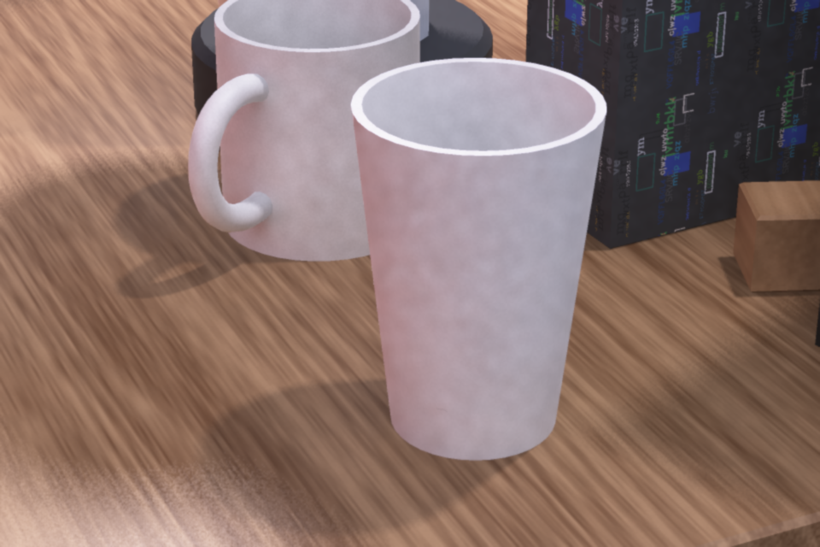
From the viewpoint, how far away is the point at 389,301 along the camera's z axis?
585mm

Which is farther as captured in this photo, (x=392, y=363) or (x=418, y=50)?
(x=418, y=50)

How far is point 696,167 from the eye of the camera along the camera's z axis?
729 millimetres

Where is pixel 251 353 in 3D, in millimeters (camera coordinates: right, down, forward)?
(-52, 26, 657)

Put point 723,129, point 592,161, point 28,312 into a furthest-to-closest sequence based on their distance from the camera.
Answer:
1. point 723,129
2. point 28,312
3. point 592,161

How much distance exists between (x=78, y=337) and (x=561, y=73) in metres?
0.191

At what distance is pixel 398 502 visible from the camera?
1.899 ft

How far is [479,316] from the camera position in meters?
0.571

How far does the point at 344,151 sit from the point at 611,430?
5.94 inches

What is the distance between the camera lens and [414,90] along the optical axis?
0.602 meters

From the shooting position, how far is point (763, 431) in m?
0.614

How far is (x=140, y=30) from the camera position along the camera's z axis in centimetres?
93.0

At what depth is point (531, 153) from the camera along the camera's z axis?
0.544 meters

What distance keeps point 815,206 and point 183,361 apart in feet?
0.735

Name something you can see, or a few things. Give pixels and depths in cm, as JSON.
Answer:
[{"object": "cup", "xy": [476, 244], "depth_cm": 55.7}]

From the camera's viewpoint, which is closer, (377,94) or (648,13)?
(377,94)

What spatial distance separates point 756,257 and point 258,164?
178 millimetres

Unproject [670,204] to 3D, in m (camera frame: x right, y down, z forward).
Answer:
(0.096, -0.025, 0.731)
